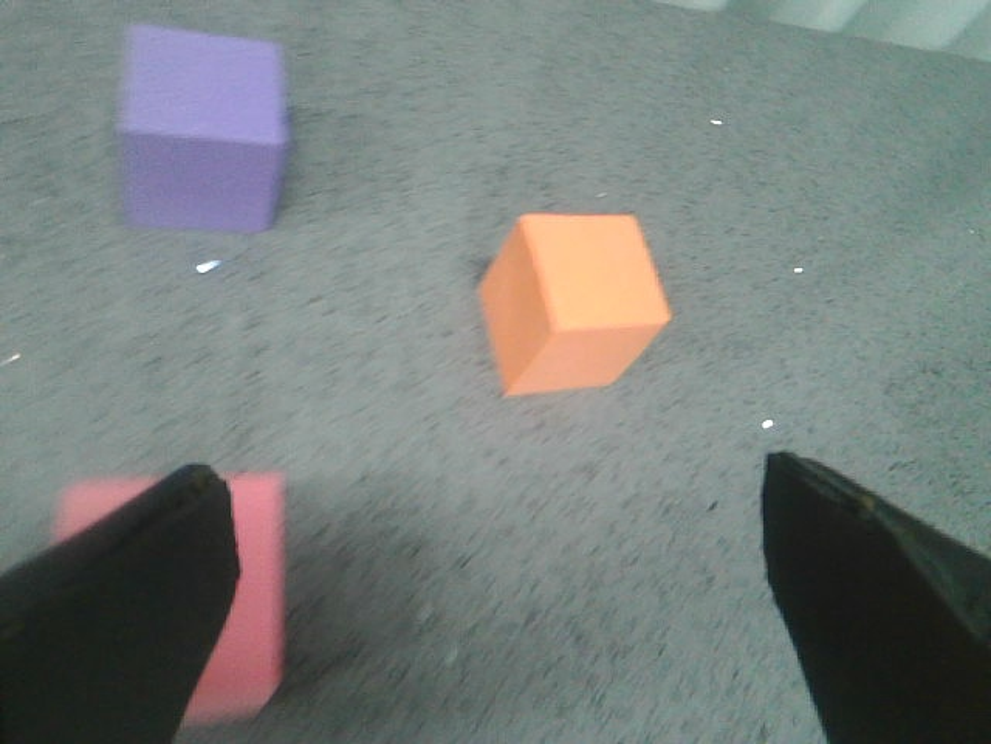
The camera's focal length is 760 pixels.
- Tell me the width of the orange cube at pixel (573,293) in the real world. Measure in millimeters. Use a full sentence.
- Width-wise, the orange cube at pixel (573,293) comes in at 88 mm.
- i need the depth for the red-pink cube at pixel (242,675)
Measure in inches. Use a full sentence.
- The distance between the lens and the red-pink cube at pixel (242,675) is 8.3 in.
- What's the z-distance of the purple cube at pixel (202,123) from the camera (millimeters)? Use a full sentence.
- From where the picture was taken, the purple cube at pixel (202,123) is about 303 mm away.
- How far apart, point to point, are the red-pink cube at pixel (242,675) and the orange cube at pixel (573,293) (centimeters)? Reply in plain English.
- Straight-line distance, the red-pink cube at pixel (242,675) to the orange cube at pixel (573,293): 18.8 cm.
